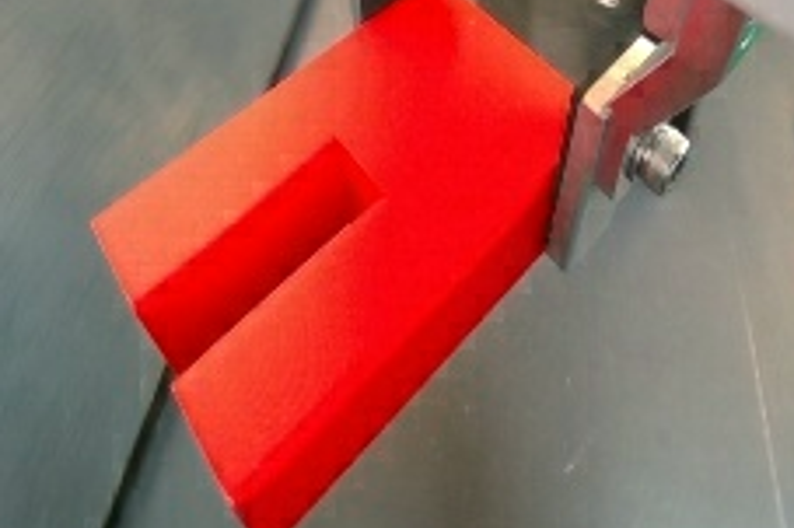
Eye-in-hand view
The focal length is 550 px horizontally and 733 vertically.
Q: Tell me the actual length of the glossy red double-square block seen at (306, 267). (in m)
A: about 0.107 meters
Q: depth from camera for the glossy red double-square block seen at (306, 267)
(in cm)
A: about 11.9 centimeters
